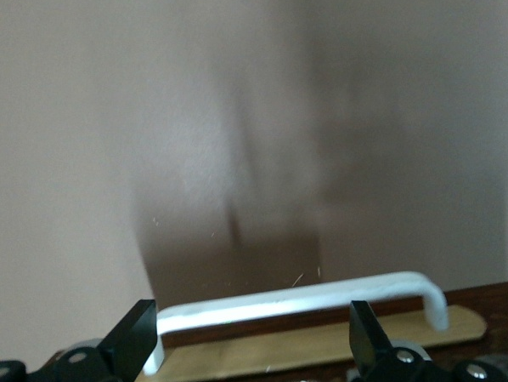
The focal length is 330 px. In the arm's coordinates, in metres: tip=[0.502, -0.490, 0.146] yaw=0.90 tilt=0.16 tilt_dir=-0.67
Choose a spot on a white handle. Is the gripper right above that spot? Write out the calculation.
White handle: pixel (384, 287)
Where the gripper would land: (263, 209)
Offset right in the picture ≈ 0.072 m
Offset up in the picture ≈ -0.001 m
Picture right, in the arm's axes = (cos(yaw), sin(yaw)) = (cos(0.90), sin(0.90)) = (0.622, 0.783)
Picture up, in the arm's axes = (-sin(yaw), cos(yaw)) = (-0.783, 0.622)
Move = offset right × picture right + offset up × picture up = 0.072 × (0.622, 0.783) + (-0.001) × (-0.783, 0.622) = (0.046, 0.056) m
Goal = tip + move = (0.502, -0.490) + (0.046, 0.056) = (0.548, -0.434) m
Distance to move = √(0.046² + 0.056²) = 0.072 m
Lined up (within 0.02 m)? 0.072 ≥ 0.02, so no
